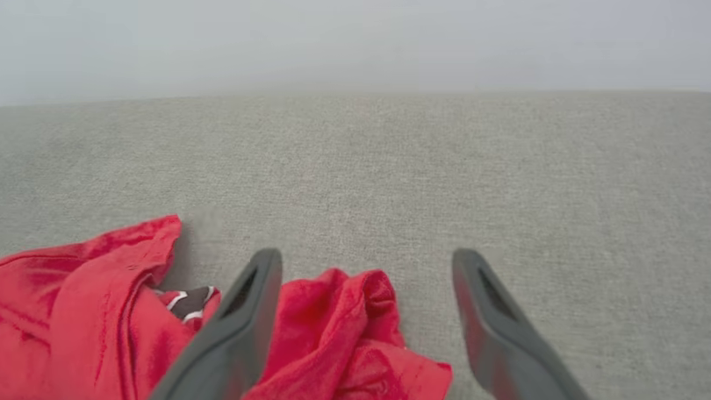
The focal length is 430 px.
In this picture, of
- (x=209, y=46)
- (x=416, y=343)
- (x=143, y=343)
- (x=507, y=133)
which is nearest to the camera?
(x=143, y=343)

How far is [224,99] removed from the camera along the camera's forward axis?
0.459m

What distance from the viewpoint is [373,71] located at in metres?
0.583

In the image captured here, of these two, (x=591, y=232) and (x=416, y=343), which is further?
(x=591, y=232)

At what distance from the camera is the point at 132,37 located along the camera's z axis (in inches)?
24.24

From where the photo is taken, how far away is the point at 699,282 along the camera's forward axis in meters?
0.222

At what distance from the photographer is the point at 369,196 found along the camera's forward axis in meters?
0.298

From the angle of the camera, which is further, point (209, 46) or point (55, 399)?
point (209, 46)

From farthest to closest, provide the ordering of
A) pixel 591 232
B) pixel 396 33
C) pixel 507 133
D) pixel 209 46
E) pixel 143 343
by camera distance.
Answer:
1. pixel 209 46
2. pixel 396 33
3. pixel 507 133
4. pixel 591 232
5. pixel 143 343

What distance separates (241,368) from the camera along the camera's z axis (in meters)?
0.079

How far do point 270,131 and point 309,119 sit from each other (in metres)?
0.037

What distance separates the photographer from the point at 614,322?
210mm

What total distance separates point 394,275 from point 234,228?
0.380 ft

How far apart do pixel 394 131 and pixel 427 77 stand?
0.804 ft

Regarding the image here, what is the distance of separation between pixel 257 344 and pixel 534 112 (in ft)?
1.129

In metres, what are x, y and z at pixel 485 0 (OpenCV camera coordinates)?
(0.148, -0.226, 0.503)

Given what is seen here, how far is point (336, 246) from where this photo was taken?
0.266 metres

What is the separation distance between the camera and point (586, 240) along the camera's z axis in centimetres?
24.9

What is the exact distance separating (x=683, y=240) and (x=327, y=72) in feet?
1.518

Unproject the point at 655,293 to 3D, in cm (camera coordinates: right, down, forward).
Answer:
(15.9, 4.9, 21.9)

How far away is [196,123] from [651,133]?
38.8cm

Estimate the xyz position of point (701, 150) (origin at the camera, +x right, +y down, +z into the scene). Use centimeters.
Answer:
(24.9, -3.6, 30.3)
